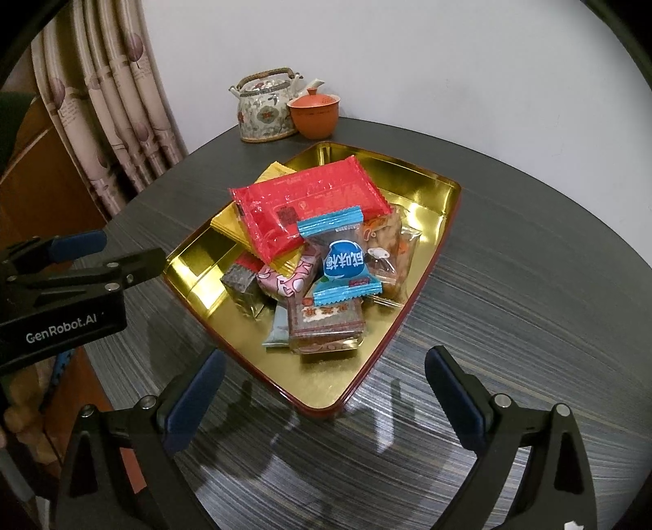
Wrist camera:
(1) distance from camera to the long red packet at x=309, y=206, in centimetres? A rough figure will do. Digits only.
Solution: 17
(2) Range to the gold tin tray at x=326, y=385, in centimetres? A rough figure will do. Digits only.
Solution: 16
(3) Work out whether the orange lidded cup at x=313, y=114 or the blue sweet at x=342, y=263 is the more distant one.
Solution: orange lidded cup
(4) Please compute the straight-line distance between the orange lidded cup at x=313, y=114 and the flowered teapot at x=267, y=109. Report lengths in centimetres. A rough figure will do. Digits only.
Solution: 9
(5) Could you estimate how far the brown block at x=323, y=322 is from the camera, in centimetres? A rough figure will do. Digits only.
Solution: 14
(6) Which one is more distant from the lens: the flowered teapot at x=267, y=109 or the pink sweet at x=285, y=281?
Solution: flowered teapot
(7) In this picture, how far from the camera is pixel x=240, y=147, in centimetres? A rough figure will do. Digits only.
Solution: 40
